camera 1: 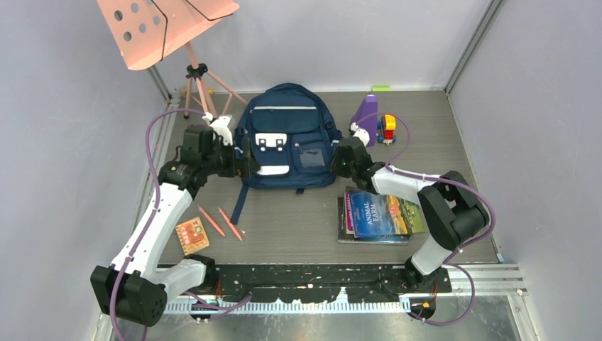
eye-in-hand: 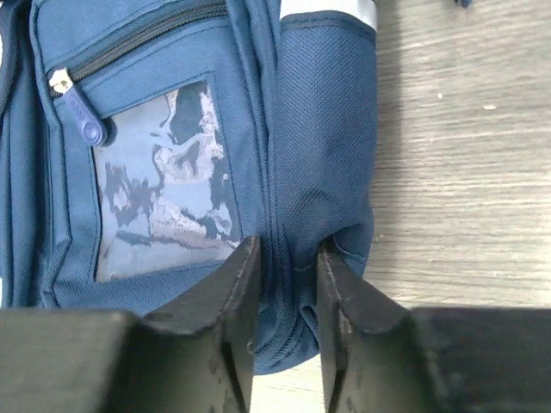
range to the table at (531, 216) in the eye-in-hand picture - 15.1 cm
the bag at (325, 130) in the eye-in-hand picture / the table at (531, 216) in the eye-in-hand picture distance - 9.9 cm
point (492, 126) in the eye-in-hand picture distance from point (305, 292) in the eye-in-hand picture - 10.8 cm
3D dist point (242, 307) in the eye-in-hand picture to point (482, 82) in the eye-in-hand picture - 14.2 cm
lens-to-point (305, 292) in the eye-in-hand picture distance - 13.8 cm
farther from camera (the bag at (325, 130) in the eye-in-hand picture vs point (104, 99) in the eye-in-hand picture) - point (104, 99) in the eye-in-hand picture
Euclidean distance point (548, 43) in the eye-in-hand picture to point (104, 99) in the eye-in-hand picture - 20.3 cm
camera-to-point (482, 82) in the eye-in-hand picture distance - 15.7 cm
